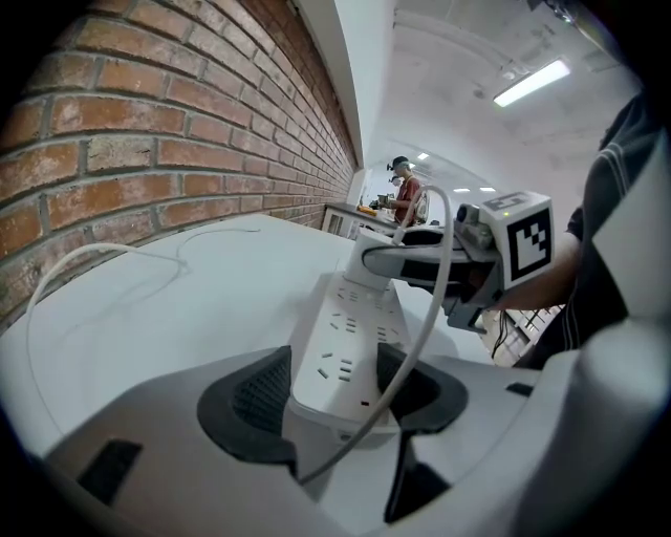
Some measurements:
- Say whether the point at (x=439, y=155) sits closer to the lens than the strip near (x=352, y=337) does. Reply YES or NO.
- NO
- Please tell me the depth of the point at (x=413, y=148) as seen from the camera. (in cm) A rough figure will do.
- approximately 232cm
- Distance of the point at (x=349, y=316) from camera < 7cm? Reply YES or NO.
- NO
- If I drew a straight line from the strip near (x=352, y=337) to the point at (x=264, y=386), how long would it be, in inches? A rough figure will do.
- approximately 3in
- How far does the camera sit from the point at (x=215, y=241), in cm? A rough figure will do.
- approximately 26cm
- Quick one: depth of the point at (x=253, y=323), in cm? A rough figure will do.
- approximately 15cm
